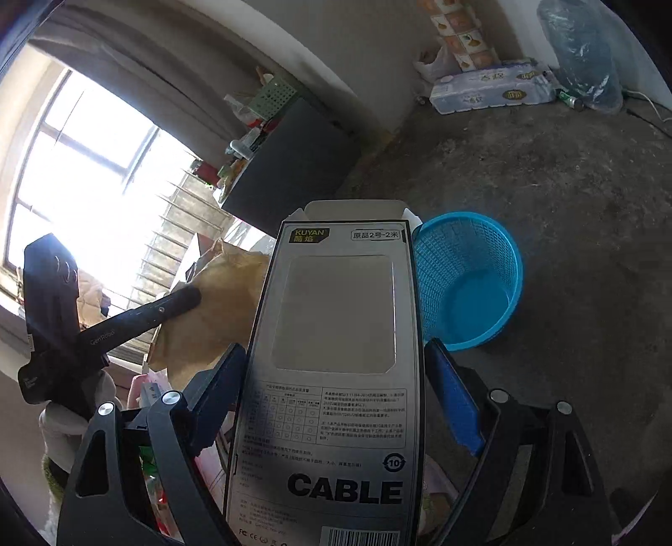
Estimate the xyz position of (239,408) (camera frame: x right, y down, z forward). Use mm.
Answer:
(-40, 55, 94)

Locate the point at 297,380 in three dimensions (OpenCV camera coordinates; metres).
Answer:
(-0.015, 0.042, 0.099)

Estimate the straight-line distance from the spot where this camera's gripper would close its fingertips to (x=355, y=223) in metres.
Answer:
0.07

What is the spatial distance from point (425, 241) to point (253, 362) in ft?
1.51

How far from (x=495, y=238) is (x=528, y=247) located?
20.6cm

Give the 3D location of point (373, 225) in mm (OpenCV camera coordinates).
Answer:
(22, -28, 138)

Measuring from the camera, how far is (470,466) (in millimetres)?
387

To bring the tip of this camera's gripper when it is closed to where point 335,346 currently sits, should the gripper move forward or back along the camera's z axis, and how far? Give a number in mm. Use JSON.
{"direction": "back", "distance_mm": 25}

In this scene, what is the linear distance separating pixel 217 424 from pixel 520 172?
0.82 meters

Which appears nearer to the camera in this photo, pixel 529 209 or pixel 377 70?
pixel 529 209

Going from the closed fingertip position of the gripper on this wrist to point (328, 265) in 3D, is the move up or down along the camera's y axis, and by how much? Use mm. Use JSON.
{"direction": "up", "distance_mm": 42}

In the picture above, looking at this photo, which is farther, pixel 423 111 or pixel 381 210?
pixel 423 111

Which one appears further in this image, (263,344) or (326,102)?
(326,102)

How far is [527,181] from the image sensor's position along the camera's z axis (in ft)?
1.73

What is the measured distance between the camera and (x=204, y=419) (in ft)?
0.23

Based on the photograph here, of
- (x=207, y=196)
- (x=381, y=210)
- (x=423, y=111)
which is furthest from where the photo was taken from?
(x=207, y=196)

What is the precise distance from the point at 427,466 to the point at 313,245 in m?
0.56

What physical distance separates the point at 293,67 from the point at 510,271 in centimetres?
111.2

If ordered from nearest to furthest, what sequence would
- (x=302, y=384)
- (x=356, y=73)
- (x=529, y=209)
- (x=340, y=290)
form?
1. (x=302, y=384)
2. (x=340, y=290)
3. (x=529, y=209)
4. (x=356, y=73)

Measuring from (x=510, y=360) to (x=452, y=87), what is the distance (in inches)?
37.72

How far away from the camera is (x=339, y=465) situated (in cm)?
7.7

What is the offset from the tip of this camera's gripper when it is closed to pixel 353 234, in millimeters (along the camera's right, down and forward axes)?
(9, -60, 8)

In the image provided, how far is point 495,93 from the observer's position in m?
0.61

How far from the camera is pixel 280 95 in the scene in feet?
2.75

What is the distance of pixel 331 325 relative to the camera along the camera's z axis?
0.361 feet

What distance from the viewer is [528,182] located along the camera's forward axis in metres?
0.53

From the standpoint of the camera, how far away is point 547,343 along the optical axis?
1.276ft
